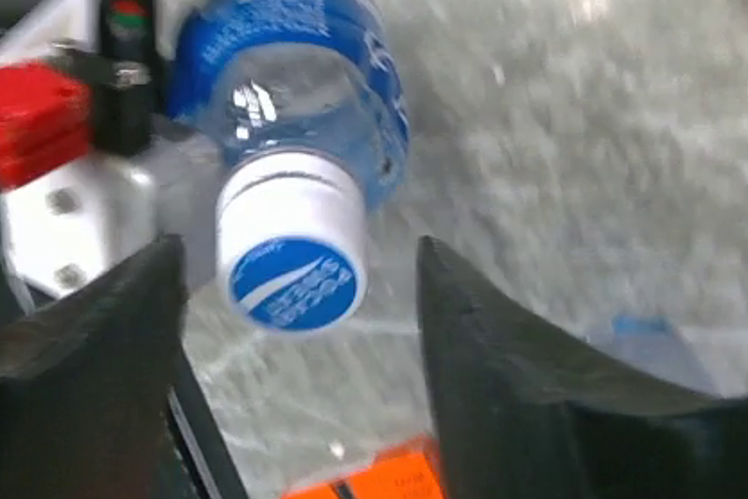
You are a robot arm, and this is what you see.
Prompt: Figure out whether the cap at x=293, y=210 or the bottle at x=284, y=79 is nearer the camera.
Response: Looks like the cap.

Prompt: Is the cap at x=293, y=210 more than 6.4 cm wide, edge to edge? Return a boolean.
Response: False

